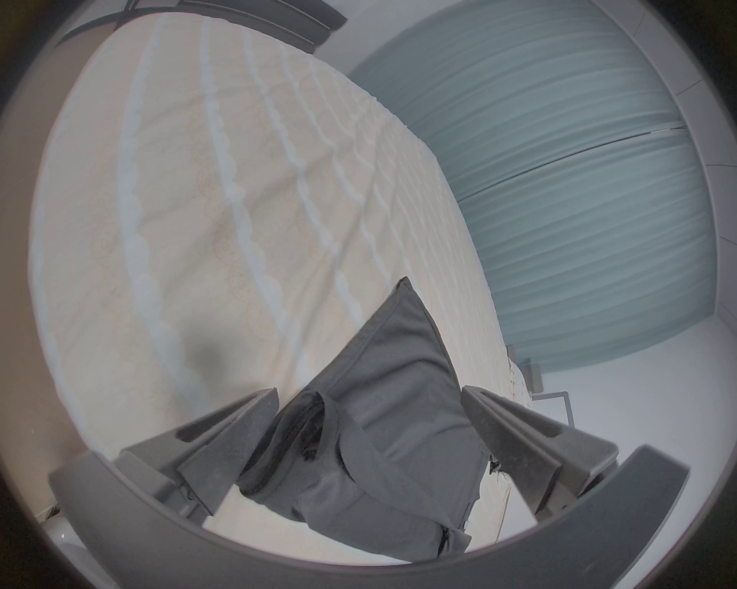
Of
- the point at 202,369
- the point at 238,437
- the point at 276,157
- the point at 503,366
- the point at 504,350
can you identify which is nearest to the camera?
the point at 238,437

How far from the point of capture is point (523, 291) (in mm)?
1350

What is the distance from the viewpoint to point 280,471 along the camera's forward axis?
0.099 m

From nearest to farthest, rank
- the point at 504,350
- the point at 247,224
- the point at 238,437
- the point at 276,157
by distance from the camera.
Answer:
the point at 238,437, the point at 247,224, the point at 276,157, the point at 504,350

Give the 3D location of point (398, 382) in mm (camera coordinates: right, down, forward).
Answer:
(36, 102, 218)

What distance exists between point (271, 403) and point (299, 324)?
0.223 ft

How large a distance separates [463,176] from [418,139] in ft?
2.055

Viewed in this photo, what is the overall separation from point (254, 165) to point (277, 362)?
0.166 metres

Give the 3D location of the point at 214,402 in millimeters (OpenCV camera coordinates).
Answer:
(-89, 63, 90)

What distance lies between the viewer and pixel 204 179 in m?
0.108

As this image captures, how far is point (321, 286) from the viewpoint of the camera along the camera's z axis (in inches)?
6.85

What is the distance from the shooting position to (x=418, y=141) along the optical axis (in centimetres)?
83.0

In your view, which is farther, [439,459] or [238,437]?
[439,459]

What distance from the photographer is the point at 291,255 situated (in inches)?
6.25

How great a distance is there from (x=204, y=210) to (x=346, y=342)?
0.156m

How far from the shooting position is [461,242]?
781 millimetres

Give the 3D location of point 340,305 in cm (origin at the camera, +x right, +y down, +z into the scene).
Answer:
(-2.5, 1.0, 18.8)

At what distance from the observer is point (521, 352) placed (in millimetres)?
1530

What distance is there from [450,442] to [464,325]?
0.976ft

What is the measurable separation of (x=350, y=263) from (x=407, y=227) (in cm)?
19.2

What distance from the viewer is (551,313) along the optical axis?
4.159ft

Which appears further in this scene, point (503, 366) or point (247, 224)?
point (503, 366)

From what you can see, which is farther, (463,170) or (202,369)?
(463,170)
